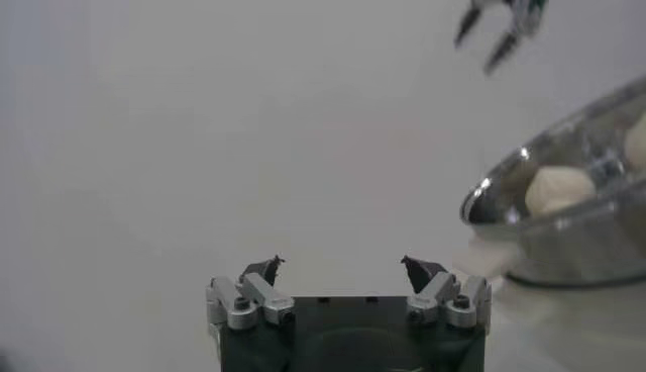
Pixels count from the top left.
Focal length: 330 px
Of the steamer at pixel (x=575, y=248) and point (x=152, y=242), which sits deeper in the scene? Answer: point (x=152, y=242)
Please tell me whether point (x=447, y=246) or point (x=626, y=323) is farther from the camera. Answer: point (x=447, y=246)
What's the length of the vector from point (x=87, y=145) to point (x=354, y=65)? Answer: 52.9 cm
